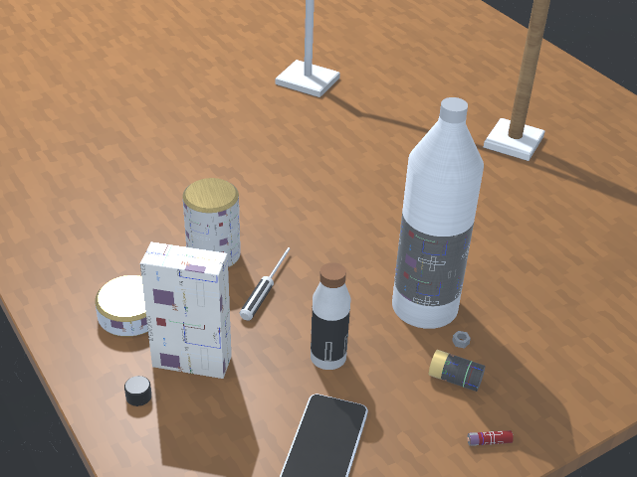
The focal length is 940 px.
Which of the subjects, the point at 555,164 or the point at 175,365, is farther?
the point at 555,164

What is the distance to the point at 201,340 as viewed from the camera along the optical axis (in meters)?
1.098

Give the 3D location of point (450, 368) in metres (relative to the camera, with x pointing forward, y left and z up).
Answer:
(1.122, -0.158, -0.156)

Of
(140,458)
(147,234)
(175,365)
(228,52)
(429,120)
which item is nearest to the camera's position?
(140,458)

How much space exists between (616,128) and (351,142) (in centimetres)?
45.7

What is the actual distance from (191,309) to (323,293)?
15.3 cm

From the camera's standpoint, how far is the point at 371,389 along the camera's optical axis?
113.0 centimetres

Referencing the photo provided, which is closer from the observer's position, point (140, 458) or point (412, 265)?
point (140, 458)

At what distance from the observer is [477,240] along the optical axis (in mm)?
1352

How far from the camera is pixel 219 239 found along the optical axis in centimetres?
124.5

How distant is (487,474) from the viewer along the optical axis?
104.0cm

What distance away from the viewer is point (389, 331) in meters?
1.206

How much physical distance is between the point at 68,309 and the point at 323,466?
41.2cm

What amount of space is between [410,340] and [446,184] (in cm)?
23.4

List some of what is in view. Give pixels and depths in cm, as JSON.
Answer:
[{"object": "bottle", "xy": [437, 221], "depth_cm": 109.9}]

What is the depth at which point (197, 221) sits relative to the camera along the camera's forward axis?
48.26 inches

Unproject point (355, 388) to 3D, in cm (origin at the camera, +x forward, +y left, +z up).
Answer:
(113.1, -4.5, -18.1)

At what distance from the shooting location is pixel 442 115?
41.26 inches
